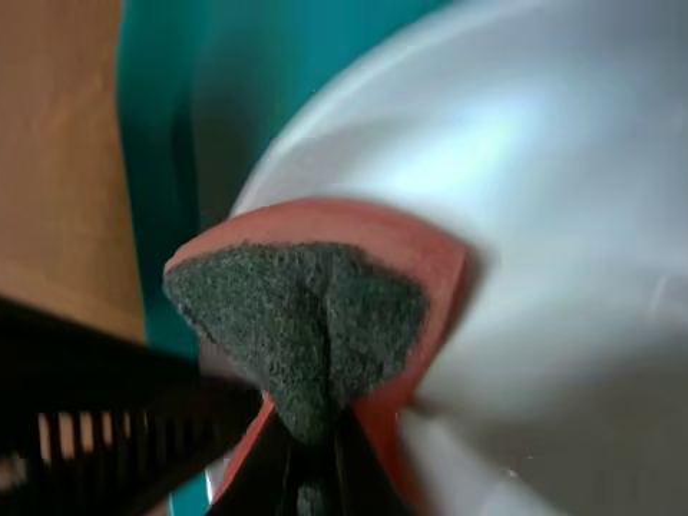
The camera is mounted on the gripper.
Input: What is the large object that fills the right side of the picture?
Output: It is a shiny white dish that looks like a plate.
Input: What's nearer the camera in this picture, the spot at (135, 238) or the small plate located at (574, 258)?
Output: small plate located at (574, 258)
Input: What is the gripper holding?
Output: a red and dark grey sponge
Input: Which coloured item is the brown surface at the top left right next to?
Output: the teal item
